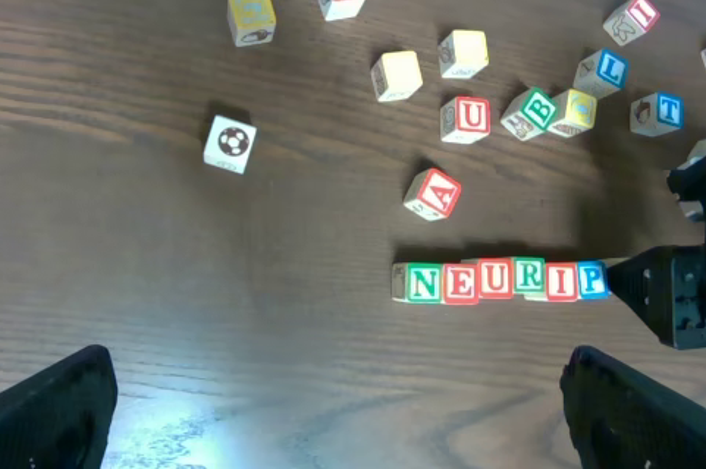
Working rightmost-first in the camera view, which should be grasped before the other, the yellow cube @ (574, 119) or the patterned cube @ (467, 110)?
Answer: the yellow cube
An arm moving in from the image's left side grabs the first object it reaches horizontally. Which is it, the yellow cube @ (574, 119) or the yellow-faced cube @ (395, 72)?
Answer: the yellow-faced cube
